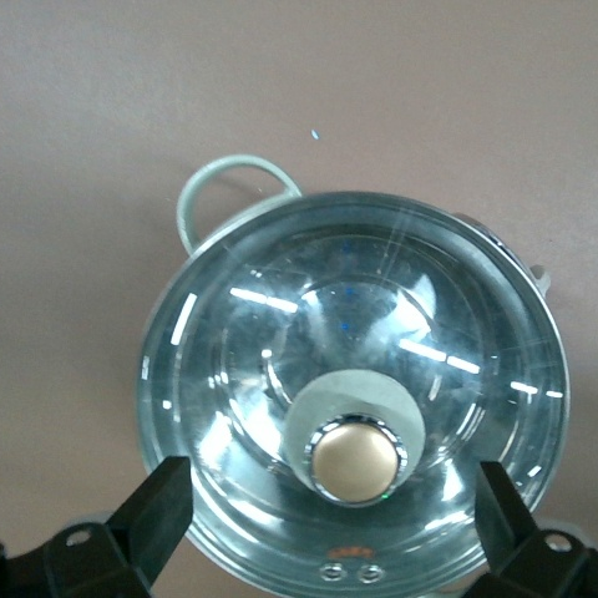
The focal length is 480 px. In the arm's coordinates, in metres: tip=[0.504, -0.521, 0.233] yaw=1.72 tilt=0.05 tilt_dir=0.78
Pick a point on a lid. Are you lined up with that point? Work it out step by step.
Lid: at (318, 404)
Where the gripper would land: (338, 435)
Gap right in the picture ≈ -0.010 m
Gap up in the picture ≈ 0.010 m
Picture right, in the arm's axes = (cos(yaw), sin(yaw)) = (cos(1.72), sin(1.72)) = (-0.149, 0.989)
Picture up, in the arm's axes = (-sin(yaw), cos(yaw)) = (-0.989, -0.149)
Move = gap right × picture right + gap up × picture up = -0.010 × (-0.149, 0.989) + 0.010 × (-0.989, -0.149) = (-0.008, -0.011) m
New position = tip + move = (0.504, -0.521) + (-0.008, -0.011) = (0.496, -0.532) m
Distance to move = √((-0.008)² + (-0.011)²) = 0.014 m
Lined up (within 0.02 m)? 0.014 < 0.02, so yes
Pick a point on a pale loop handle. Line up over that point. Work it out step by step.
Pale loop handle: at (241, 161)
Where the gripper would land: (338, 435)
Gap right in the picture ≈ -0.051 m
Gap up in the picture ≈ 0.127 m
Picture right, in the arm's axes = (cos(yaw), sin(yaw)) = (cos(1.72), sin(1.72)) = (-0.149, 0.989)
Picture up, in the arm's axes = (-sin(yaw), cos(yaw)) = (-0.989, -0.149)
Move = gap right × picture right + gap up × picture up = -0.051 × (-0.149, 0.989) + 0.127 × (-0.989, -0.149) = (-0.118, -0.069) m
New position = tip + move = (0.504, -0.521) + (-0.118, -0.069) = (0.386, -0.590) m
Distance to move = √((-0.118)² + (-0.069)²) = 0.137 m
Lined up to begin with (within 0.02 m)? 0.137 ≥ 0.02, so no
